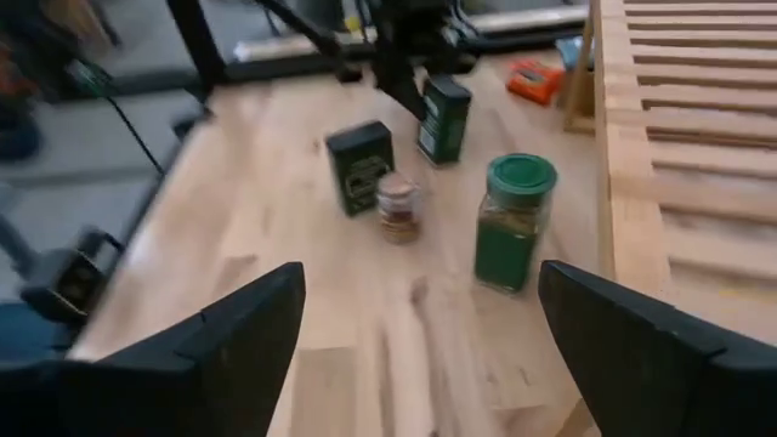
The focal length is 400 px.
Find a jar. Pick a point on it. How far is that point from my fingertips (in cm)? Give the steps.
Where the fingertips would meet: pixel (424, 285), depth ≈ 10.9 cm
Jar: pixel (522, 175), depth ≈ 26.0 cm
Forward = object depth - fingertip depth = 26.0 - 10.9 = 15.1 cm
Right of the fingertips ≈ 8.0 cm
Down from the fingertips ≈ -4.7 cm
Total distance = sqrt(forward^2 + right^2 + down^2) = sqrt(15.1^2 + 8.0^2 + (-4.7)^2) = 17.7 cm
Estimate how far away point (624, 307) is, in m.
0.07
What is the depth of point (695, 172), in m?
0.16
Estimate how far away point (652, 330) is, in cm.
6.8
